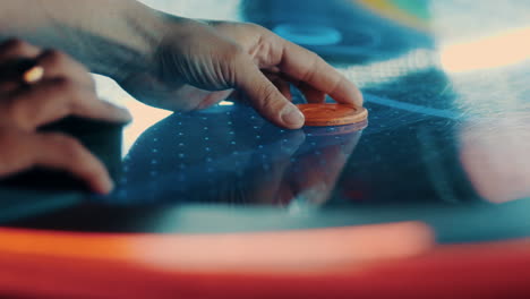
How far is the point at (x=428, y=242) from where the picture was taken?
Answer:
approximately 47.5 cm
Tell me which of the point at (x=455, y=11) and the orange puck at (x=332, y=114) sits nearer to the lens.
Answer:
the orange puck at (x=332, y=114)
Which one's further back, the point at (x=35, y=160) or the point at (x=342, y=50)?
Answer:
the point at (x=342, y=50)
